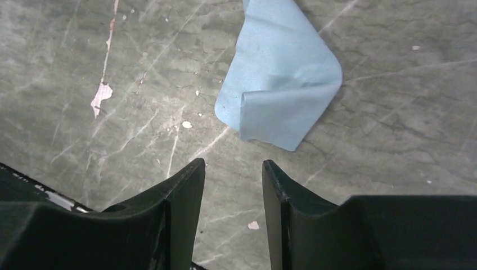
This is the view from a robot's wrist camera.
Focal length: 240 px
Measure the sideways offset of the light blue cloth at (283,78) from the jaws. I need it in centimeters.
Right 3.4 cm

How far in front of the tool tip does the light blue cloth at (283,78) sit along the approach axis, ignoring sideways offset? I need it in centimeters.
5.8 cm

